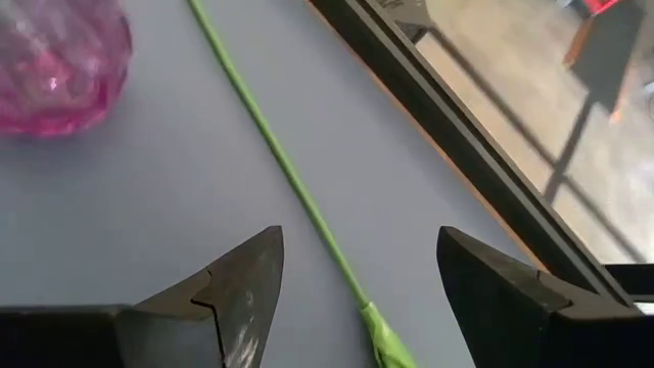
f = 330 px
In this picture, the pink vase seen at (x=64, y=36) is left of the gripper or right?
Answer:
Left.
